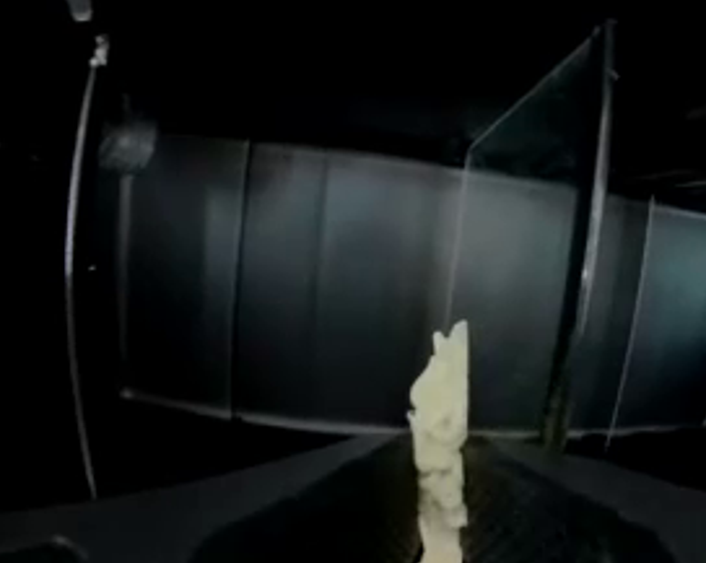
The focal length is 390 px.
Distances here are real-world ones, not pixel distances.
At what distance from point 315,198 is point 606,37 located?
0.300 m

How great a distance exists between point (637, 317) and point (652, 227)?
101 mm

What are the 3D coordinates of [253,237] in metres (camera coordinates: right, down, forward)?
(-0.096, -0.041, 0.380)

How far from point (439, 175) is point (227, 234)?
0.692 ft

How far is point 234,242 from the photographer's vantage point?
1.256ft

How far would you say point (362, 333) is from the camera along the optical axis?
383mm

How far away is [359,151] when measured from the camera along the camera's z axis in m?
0.354

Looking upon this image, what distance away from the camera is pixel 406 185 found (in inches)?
14.10

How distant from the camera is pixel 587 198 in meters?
0.098

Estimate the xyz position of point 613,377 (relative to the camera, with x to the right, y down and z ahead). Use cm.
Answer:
(27.9, 11.2, 36.3)

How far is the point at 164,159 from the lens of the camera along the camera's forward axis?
377 mm

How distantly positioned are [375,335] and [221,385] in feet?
0.539

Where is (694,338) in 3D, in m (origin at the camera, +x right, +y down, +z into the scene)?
(0.388, 0.076, 0.345)

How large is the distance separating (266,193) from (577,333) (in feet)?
1.062

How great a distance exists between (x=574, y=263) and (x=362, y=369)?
302 millimetres

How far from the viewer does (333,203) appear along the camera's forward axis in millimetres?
368

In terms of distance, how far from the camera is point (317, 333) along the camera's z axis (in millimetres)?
387

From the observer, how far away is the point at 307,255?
0.378 m
